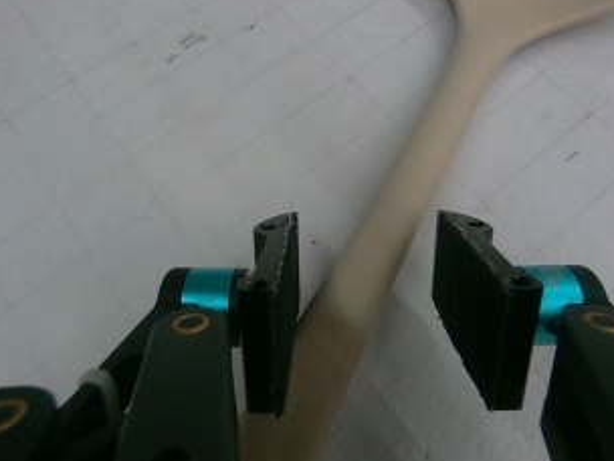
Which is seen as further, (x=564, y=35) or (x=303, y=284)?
(x=564, y=35)

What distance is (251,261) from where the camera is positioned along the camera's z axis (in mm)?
118

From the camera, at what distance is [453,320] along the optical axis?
8.7 cm

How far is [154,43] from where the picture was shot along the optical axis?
151mm

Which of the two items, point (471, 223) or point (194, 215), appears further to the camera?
point (194, 215)

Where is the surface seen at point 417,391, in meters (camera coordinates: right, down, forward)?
(0.026, 0.038, 0.104)

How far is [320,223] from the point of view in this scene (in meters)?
0.12

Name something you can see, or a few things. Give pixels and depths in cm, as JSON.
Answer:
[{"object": "handle", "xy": [390, 227], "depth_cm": 11.4}]

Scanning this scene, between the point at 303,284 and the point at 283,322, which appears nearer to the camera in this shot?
the point at 283,322

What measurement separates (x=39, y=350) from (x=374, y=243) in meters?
0.09

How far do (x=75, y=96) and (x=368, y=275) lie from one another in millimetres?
111

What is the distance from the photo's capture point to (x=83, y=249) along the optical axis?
0.12 m

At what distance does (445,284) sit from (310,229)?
43 millimetres

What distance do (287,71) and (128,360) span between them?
0.349 feet

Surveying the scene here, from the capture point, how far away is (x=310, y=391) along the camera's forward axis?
0.09 metres

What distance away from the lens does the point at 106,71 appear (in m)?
0.15

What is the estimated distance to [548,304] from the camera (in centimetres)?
7.1

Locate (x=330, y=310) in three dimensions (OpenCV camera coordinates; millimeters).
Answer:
(5, 17, 96)
